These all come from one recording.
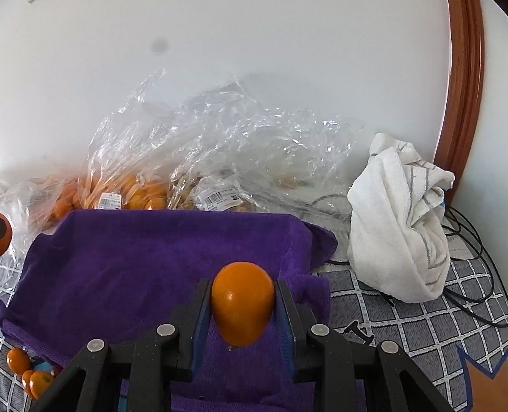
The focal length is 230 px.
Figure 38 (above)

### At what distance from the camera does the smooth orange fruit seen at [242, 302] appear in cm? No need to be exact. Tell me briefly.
I'd say 10 cm.

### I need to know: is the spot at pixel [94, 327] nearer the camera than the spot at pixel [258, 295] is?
no

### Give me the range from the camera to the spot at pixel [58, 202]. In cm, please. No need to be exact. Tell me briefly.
The depth is 30 cm.

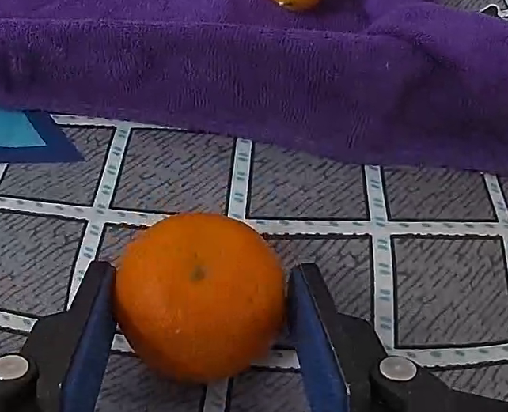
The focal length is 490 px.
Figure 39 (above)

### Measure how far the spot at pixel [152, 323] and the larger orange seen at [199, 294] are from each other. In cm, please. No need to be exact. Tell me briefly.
Roughly 1 cm in a straight line.

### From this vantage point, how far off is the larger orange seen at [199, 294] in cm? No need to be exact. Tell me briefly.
Roughly 10 cm.

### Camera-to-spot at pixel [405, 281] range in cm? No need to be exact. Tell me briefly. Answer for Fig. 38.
It's 18 cm away.

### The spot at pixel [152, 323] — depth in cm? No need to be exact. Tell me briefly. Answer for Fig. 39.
Depth: 10 cm.

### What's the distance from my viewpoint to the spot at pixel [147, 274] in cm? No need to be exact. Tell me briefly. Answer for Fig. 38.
Estimated at 24 cm.

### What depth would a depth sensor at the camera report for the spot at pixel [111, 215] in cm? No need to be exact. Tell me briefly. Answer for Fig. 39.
Somewhere near 15 cm.

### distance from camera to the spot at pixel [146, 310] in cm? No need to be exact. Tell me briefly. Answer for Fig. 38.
Looks like 20 cm.

